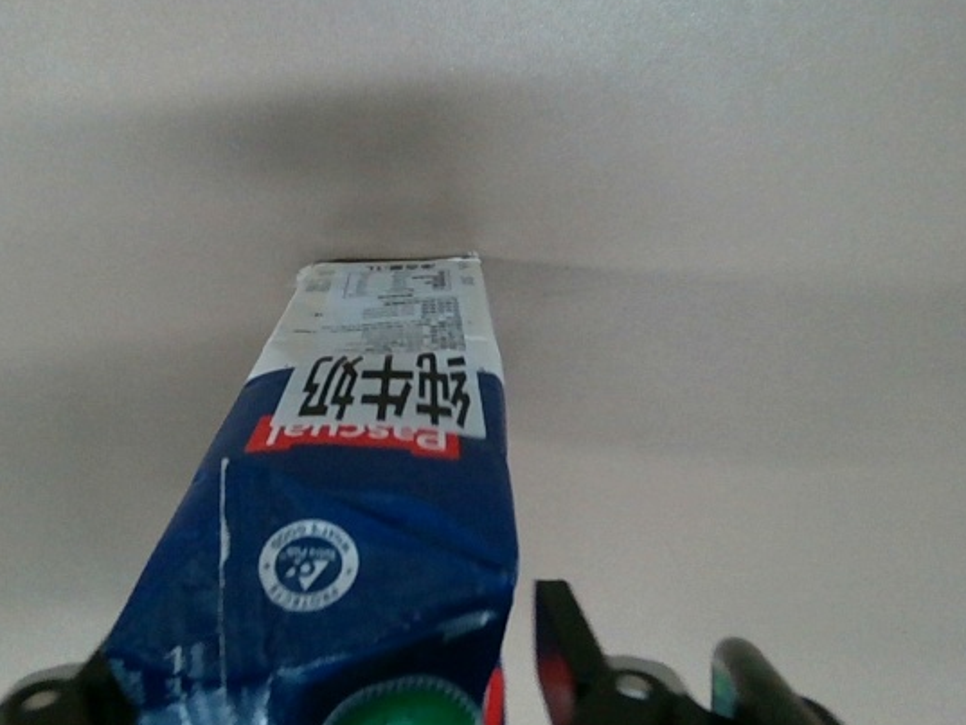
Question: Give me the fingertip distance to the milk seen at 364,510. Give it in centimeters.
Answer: 4.9 cm

